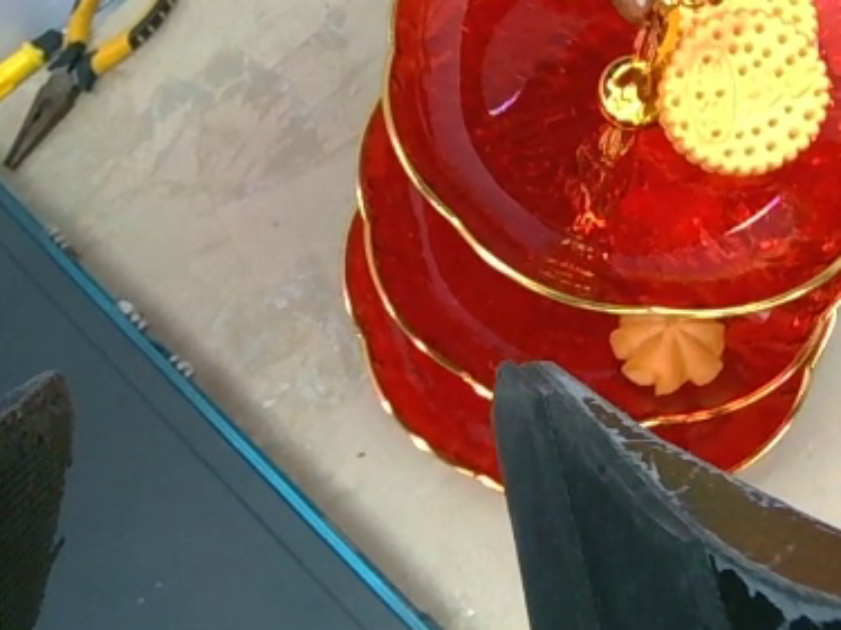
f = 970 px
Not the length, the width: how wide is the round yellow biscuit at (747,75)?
about 4.8 cm

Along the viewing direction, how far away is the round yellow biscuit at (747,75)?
about 27.7 cm

